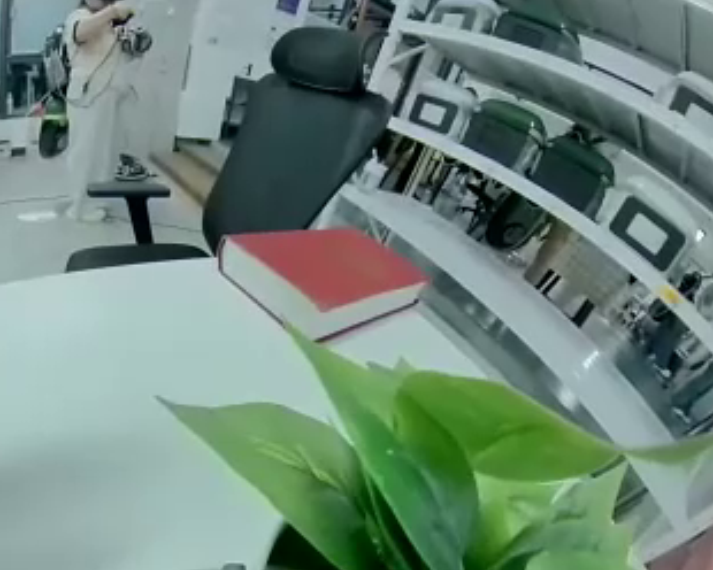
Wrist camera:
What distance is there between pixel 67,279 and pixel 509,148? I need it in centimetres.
156 cm.
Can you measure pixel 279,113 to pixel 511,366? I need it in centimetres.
173 cm.
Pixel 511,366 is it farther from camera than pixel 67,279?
Yep.
